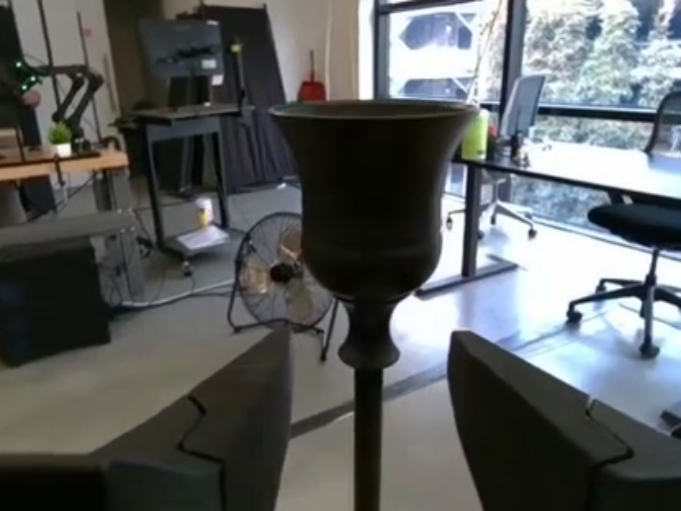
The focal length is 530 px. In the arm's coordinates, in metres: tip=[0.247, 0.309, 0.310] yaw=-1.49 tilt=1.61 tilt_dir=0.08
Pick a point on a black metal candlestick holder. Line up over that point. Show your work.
Black metal candlestick holder: at (364, 274)
Spot straight below the gripper: (369, 353)
Gap right in the picture ≈ -0.002 m
Gap up in the picture ≈ 0.005 m
Picture right, in the arm's axes = (cos(yaw), sin(yaw)) = (cos(-1.49), sin(-1.49)) = (0.081, -0.997)
Picture up, in the arm's axes = (-sin(yaw), cos(yaw)) = (0.997, 0.081)
Move = gap right × picture right + gap up × picture up = -0.002 × (0.081, -0.997) + 0.005 × (0.997, 0.081) = (0.005, 0.002) m
Target = tip + move = (0.247, 0.309) + (0.005, 0.002) = (0.252, 0.311) m
Distance to move = √(0.005² + 0.002²) = 0.005 m
Lined up already (within 0.02 m)? 0.005 < 0.02, so yes
